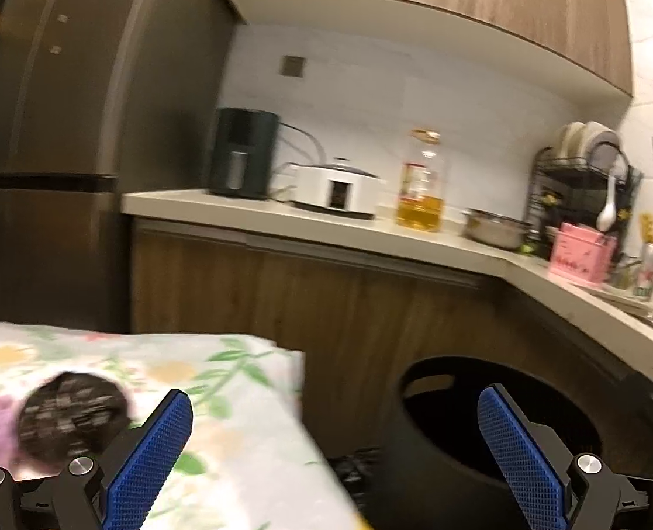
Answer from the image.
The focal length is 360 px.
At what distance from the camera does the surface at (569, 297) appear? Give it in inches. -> Roughly 19.9 inches
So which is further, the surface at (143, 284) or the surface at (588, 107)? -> The surface at (588, 107)
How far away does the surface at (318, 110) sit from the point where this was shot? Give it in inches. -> Roughly 50.0 inches
